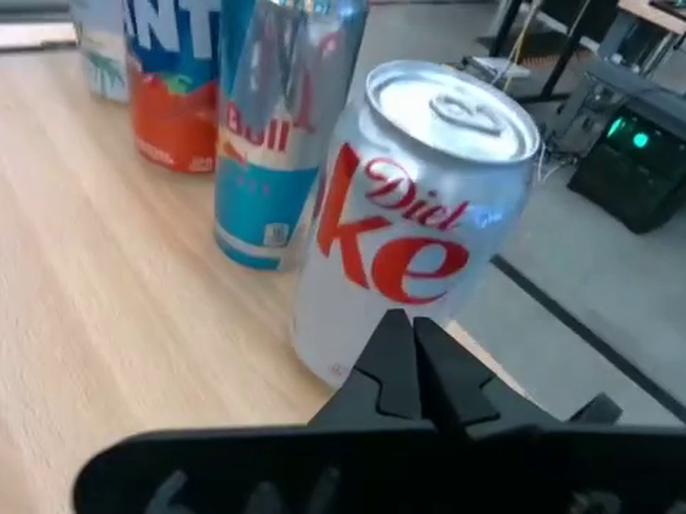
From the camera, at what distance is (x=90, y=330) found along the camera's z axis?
0.623ft

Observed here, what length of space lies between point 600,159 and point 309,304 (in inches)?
96.84

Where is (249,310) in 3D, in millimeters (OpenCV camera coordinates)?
(-42, 24, 211)

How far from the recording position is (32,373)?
0.173 meters

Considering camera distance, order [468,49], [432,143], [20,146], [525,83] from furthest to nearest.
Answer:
[468,49] → [525,83] → [20,146] → [432,143]

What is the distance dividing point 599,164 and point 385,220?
2.481 m

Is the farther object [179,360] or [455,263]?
[179,360]

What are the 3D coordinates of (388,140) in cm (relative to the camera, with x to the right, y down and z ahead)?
(1.2, -3.1, 12.2)

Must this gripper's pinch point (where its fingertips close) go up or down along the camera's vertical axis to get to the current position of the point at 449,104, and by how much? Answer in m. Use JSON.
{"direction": "up", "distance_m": 0.063}

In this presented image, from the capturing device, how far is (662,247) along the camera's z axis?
6.922 feet

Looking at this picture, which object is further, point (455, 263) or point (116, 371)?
point (116, 371)

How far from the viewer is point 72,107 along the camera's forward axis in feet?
0.976

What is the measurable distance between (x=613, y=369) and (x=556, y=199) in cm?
99.0

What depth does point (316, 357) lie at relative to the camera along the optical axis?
0.182 m

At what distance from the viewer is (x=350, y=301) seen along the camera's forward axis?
0.499 feet

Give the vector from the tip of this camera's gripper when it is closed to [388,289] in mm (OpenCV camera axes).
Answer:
(-3, -9, 34)

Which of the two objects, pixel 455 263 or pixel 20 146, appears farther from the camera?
pixel 20 146

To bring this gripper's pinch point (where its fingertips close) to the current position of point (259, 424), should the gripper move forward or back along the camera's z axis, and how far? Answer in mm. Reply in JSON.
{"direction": "forward", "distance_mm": 71}

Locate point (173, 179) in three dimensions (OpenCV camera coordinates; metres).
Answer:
(-0.096, -0.044, 0.269)

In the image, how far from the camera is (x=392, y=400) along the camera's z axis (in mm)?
66

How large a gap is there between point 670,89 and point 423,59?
142.0cm

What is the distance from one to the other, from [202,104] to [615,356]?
1713 millimetres

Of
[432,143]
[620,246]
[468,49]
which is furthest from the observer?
[468,49]

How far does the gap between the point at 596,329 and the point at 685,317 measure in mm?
477

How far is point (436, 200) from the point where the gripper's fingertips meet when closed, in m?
0.037

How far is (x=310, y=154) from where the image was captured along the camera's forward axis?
19.0 centimetres

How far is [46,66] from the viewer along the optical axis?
1.060ft
